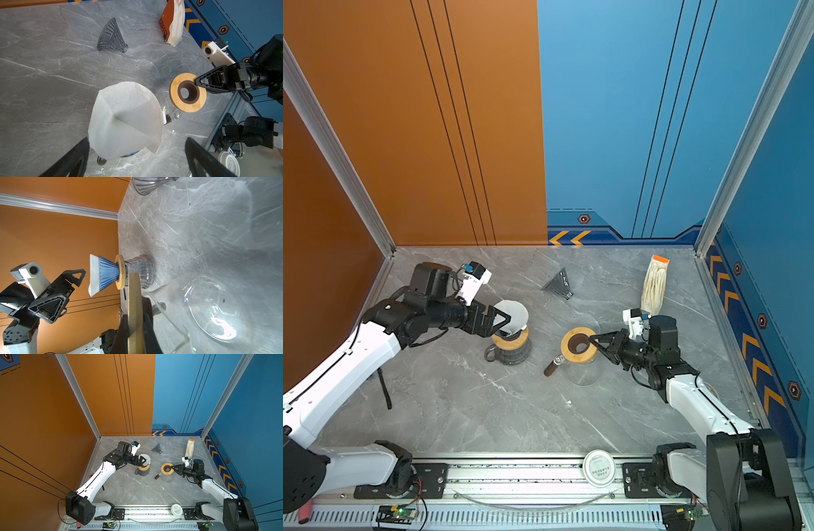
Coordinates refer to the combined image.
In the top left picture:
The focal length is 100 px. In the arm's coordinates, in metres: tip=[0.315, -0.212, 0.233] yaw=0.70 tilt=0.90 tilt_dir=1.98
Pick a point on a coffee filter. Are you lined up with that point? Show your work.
Coffee filter: pixel (125, 116)
Where the gripper would land if lowered vertically: (123, 138)
Offset right in the image ~ 0.013 m
Offset up in the image ~ 0.035 m
Image right, in the arm's axes = (cos(yaw), sin(yaw)) = (cos(0.70), sin(0.70)) = (0.765, 0.644)
Image up, in the arm's axes = (-sin(yaw), cos(yaw)) = (-0.644, 0.765)
Move = offset right * image right + offset up * image up = 0.013 * (0.765, 0.644) + 0.035 * (-0.644, 0.765) = (-0.013, 0.035) m
Goal = tip + move = (0.315, -0.212) + (-0.013, 0.035) = (0.302, -0.177) m
Distance to move = sqrt((-0.013)**2 + 0.035**2) = 0.037 m
Lined up (within 0.02 m)? 0.037 >= 0.02, so no
